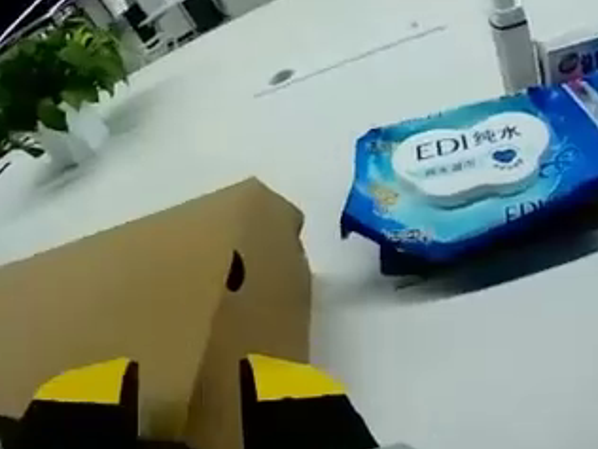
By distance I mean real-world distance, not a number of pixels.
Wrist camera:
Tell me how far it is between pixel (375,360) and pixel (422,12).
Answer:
~49.4 centimetres
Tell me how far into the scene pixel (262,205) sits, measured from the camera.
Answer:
~21.1 centimetres
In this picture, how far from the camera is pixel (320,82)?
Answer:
~48.7 centimetres
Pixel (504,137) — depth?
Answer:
~22.9 centimetres
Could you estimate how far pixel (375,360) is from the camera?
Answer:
~21.5 centimetres
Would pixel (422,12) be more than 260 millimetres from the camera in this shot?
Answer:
yes
